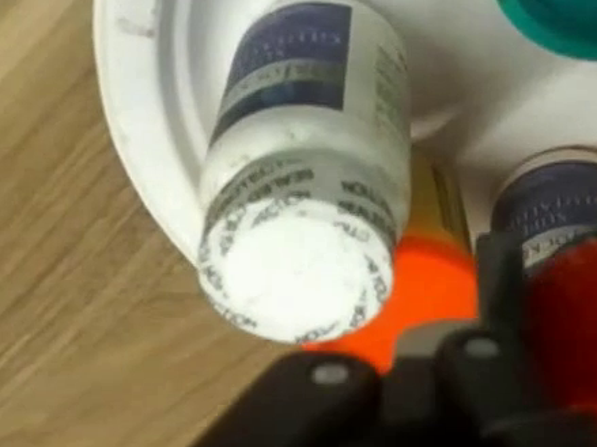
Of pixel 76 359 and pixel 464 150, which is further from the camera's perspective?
pixel 76 359

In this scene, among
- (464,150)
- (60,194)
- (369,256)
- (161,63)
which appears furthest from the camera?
(60,194)

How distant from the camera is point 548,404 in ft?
0.366

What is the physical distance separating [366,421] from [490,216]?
186mm

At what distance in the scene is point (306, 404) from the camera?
4.49 inches

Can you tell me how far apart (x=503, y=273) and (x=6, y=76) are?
18.2 cm

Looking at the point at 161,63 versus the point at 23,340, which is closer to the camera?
the point at 161,63

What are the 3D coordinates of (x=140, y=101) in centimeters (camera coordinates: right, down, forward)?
(-3.8, -3.1, 25.9)

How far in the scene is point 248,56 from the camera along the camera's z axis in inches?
9.43

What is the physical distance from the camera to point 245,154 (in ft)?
0.679

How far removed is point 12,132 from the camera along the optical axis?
0.297m

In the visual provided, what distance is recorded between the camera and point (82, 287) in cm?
33.3

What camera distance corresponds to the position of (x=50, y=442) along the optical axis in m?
0.384

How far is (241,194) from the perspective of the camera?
0.200 meters

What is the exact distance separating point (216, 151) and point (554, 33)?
0.075m

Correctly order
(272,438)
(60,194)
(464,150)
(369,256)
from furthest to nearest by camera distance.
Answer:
1. (60,194)
2. (464,150)
3. (369,256)
4. (272,438)

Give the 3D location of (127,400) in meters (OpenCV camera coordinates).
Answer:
(-0.057, 0.061, 0.366)

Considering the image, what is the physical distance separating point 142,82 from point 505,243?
128 mm

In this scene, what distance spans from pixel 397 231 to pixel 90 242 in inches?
5.48

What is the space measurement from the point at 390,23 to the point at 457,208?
0.174ft

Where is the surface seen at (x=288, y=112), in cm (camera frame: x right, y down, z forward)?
(-0.2, -2.3, 20.9)

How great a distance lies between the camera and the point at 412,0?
0.254 metres

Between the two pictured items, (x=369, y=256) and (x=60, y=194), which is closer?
(x=369, y=256)
